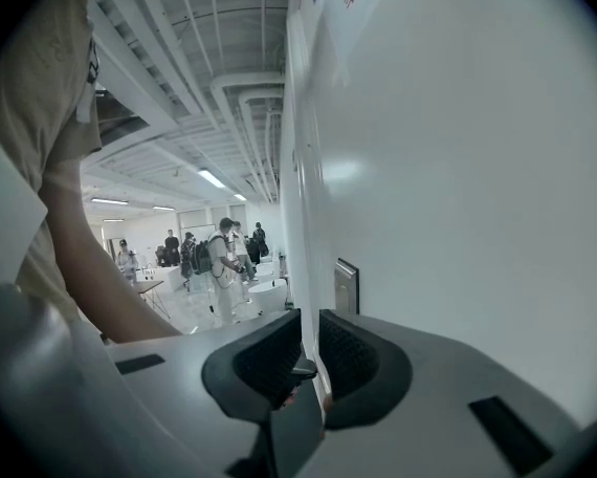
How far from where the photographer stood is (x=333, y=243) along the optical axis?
0.286 m

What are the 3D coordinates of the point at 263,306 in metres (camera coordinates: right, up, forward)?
(-0.613, -1.172, 2.620)

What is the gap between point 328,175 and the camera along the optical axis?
0.887ft

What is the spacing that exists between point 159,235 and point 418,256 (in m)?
5.605

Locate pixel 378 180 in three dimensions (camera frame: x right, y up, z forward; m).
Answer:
(0.076, 0.055, 0.135)

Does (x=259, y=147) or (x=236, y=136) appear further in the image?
(x=259, y=147)

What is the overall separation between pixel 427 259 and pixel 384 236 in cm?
5.1

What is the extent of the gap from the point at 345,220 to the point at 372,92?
164 mm

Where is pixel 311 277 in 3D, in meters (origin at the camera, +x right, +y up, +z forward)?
(0.034, -0.101, 0.412)

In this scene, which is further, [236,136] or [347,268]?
[236,136]

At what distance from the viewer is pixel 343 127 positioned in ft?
0.599

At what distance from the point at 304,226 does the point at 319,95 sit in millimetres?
301

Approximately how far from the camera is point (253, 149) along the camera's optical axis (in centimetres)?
184.8

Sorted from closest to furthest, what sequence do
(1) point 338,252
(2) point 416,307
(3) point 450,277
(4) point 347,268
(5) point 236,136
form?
(3) point 450,277, (2) point 416,307, (4) point 347,268, (1) point 338,252, (5) point 236,136

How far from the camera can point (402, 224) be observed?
112 mm

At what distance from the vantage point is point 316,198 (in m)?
0.336

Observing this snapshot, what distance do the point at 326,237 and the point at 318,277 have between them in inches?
4.28

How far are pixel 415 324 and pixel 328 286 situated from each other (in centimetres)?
23.5

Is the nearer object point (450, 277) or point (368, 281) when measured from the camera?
point (450, 277)

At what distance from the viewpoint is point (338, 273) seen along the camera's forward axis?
26.0 cm

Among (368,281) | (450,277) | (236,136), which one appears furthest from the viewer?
(236,136)

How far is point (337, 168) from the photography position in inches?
8.86

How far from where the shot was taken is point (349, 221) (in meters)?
0.212
